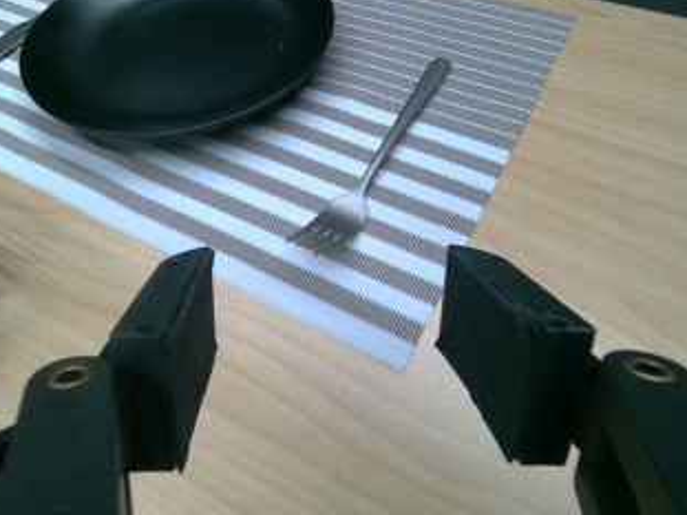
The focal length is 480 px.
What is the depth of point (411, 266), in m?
0.240
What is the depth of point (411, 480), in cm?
18.9
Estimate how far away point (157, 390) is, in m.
0.071
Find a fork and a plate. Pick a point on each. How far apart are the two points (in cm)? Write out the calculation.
Fork: at (381, 158), depth ≈ 27.2 cm
Plate: at (173, 54), depth ≈ 33.5 cm
Difference across the image ≈ 15.8 cm
Depth difference = 33.5 − 27.2 = 6.3 cm
Straight-line distance = √(difference across the image² + depth difference²) = √(15.8² + 6.3²) = 17.0 cm
